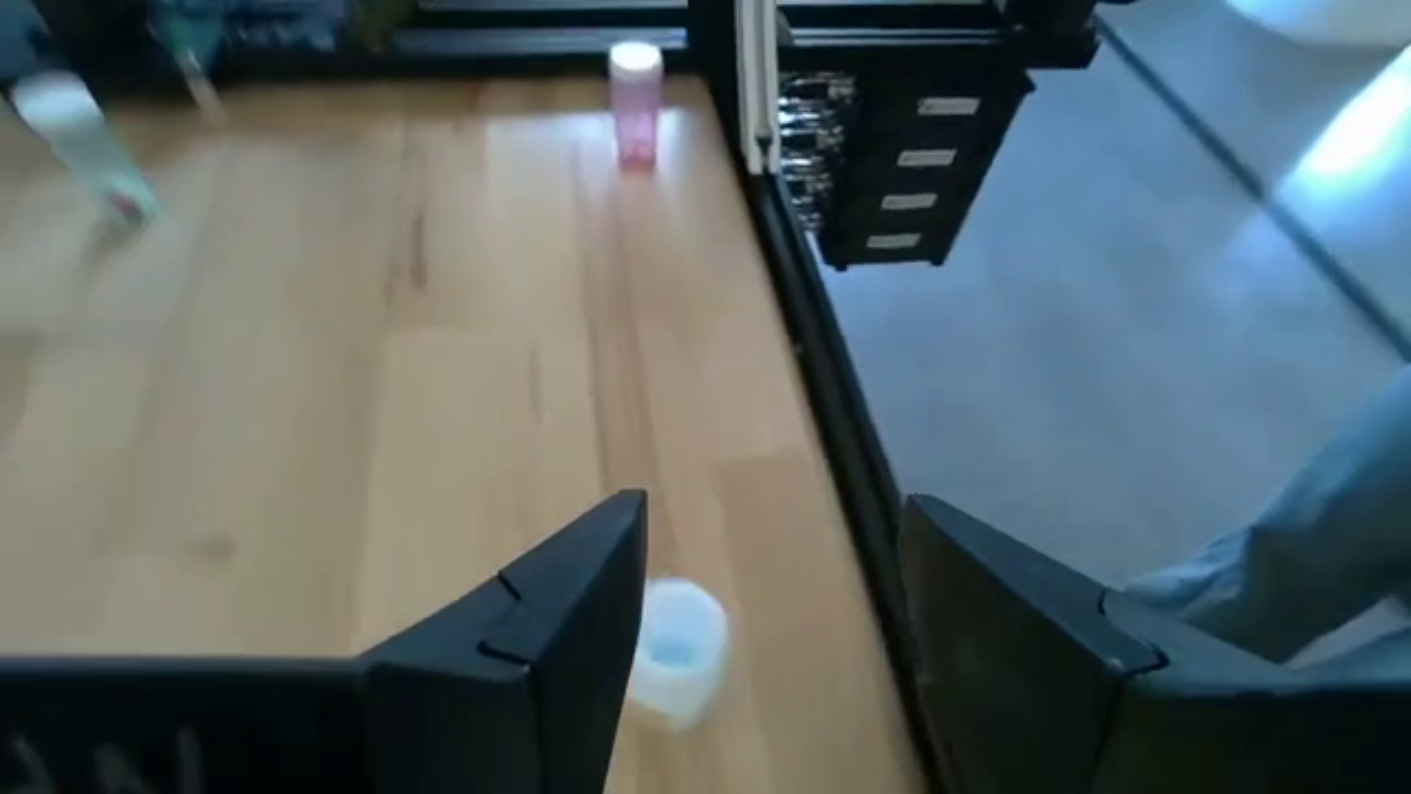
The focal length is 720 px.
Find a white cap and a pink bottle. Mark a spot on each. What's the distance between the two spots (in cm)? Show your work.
White cap: at (56, 106), depth ≈ 30.9 cm
Pink bottle: at (633, 58), depth ≈ 37.7 cm
Offset across the image ≈ 25.1 cm
Depth offset = 37.7 - 30.9 = 6.8 cm
Straight-line distance = sqrt(offset across the image^2 + depth offset^2) = sqrt(25.1^2 + 6.8^2) = 26.0 cm
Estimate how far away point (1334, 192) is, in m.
1.881
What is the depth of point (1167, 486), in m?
1.283
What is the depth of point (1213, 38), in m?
2.362
